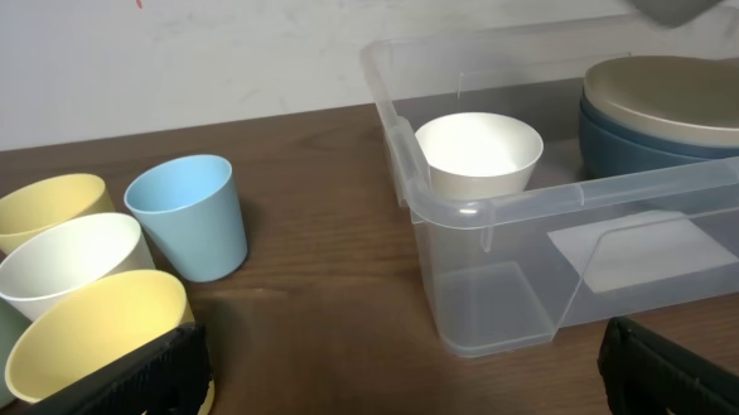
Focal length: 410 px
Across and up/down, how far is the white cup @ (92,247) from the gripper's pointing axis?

Left 8.3 inches, down 3.3 inches

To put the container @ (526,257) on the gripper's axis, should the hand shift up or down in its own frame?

Down

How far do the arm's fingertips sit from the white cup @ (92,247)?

Around 11.1 inches

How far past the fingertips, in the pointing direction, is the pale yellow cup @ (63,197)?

Around 8.5 inches

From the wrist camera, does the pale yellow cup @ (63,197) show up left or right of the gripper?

Left

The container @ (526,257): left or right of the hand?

Right

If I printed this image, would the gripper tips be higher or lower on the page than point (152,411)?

Higher

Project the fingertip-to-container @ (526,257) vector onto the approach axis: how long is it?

Around 4.1 inches

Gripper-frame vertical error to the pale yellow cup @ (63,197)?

Down 2.7 inches

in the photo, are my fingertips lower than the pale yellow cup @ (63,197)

Yes

